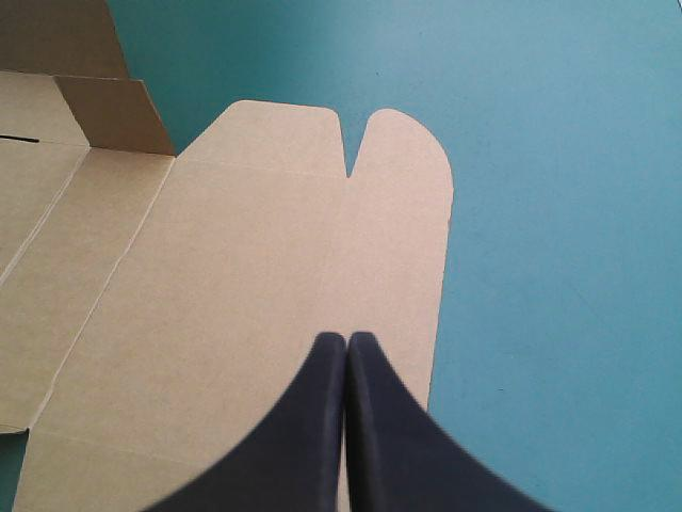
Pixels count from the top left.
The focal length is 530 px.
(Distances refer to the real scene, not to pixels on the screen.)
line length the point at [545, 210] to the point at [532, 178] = 4 cm.
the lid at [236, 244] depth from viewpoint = 48 cm.
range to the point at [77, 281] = 47 cm.
